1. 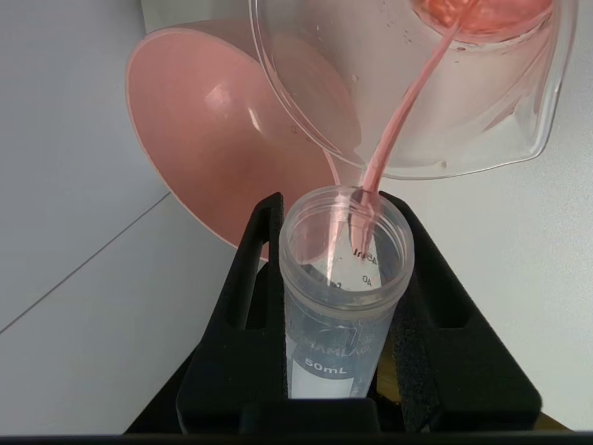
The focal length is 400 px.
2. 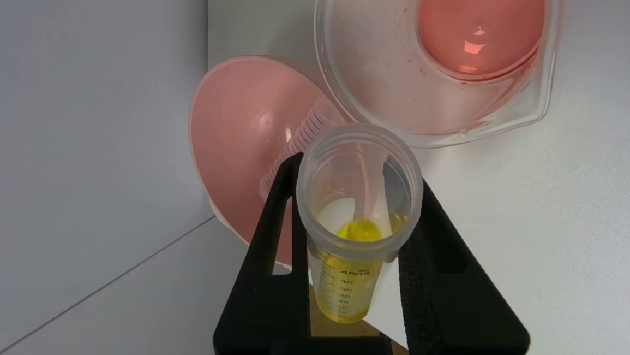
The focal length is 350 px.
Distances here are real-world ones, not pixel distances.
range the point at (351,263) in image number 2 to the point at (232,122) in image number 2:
8 inches
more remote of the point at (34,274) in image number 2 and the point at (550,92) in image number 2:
the point at (34,274) in image number 2
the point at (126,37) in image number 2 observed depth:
10 inches
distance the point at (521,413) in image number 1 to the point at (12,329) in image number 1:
15 inches
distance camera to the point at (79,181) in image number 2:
11 inches
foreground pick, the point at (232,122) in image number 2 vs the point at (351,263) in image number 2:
the point at (351,263) in image number 2
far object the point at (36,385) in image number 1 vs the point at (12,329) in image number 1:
the point at (36,385) in image number 1
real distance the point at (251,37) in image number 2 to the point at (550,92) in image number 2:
9 inches
